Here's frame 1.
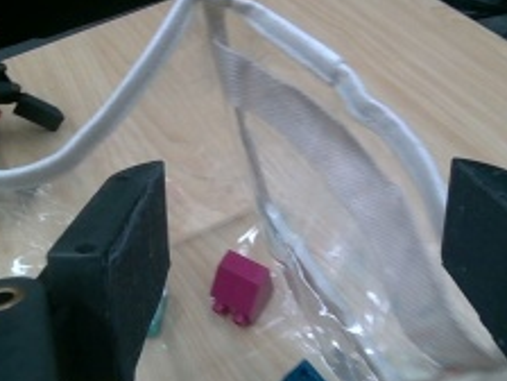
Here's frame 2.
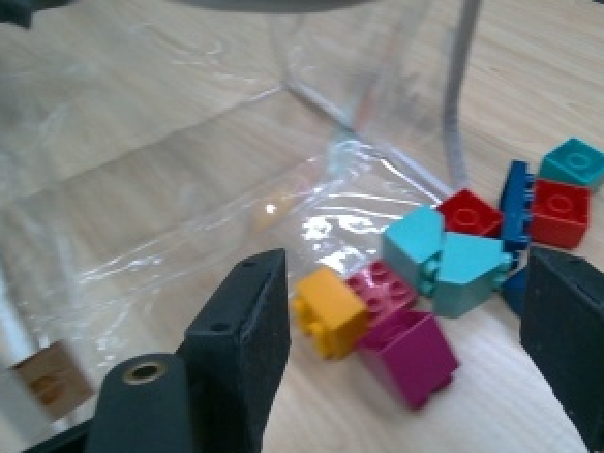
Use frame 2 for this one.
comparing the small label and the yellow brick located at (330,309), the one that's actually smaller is the small label.
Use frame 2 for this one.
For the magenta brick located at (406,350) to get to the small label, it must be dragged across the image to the left.
